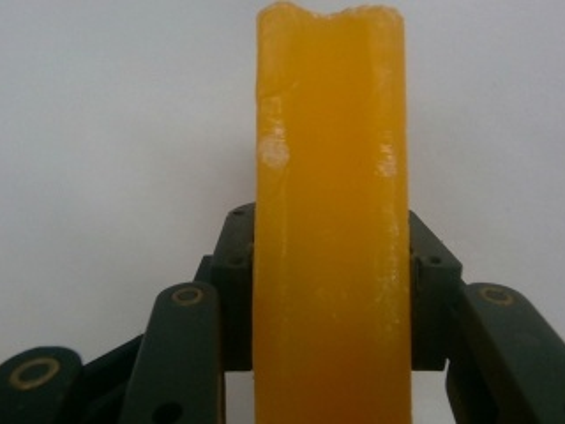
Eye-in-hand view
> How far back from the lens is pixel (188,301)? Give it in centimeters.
7.2
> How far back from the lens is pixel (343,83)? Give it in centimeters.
7.2
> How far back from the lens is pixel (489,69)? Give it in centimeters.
17.4
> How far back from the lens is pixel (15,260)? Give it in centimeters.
16.2
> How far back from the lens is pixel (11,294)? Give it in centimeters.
16.0
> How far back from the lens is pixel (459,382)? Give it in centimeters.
7.0
